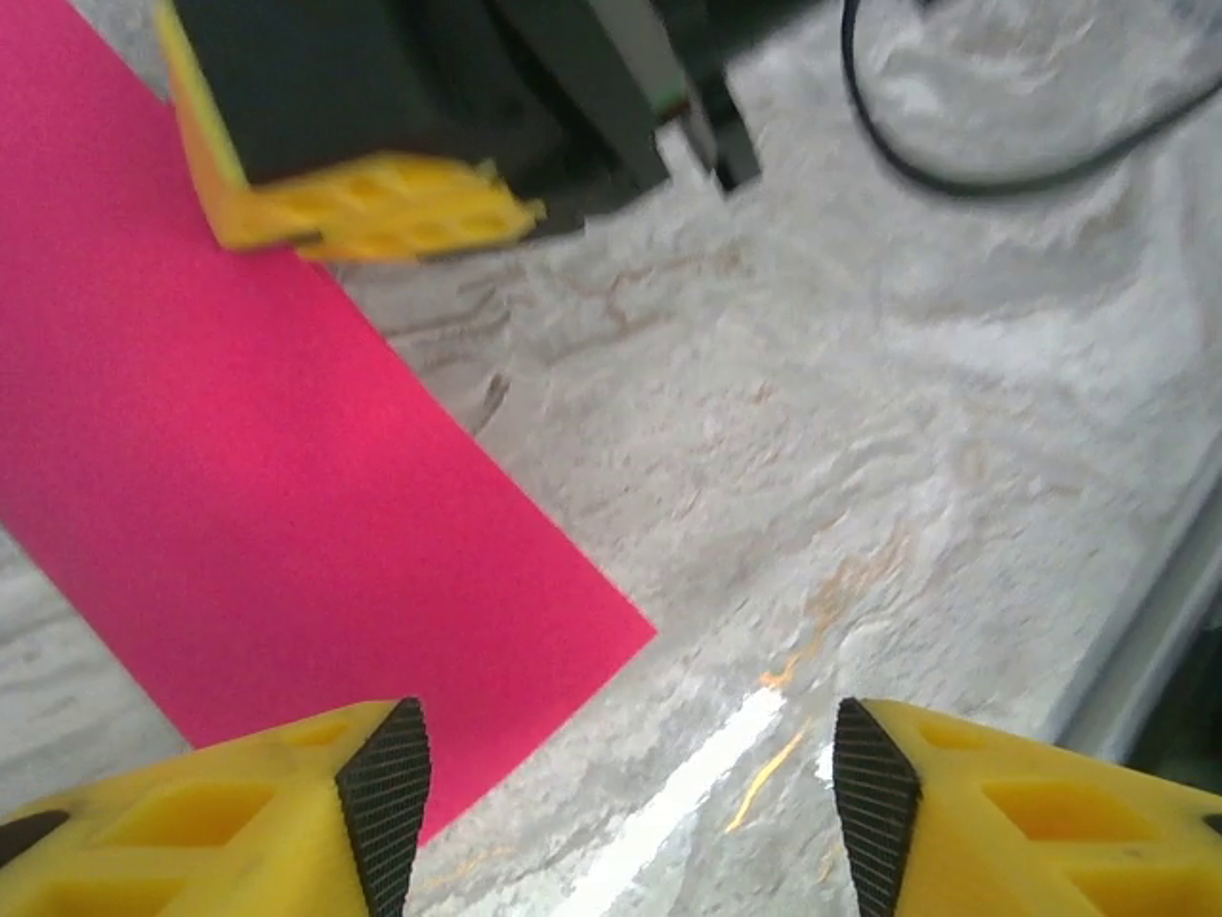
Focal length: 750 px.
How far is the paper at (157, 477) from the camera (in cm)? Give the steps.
True span: about 9.5 cm
Endpoints: (51, 576), (348, 301)
Span in pixels = sqrt((348 - 51)^2 + (576 - 301)^2) = 405 px
Distance from the camera = focal length * true span / span in pixels = 750 * 9.5 / 405 = 17.6 cm
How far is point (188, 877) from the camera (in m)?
0.055
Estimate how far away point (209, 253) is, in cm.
19.2
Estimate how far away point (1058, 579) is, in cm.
27.3
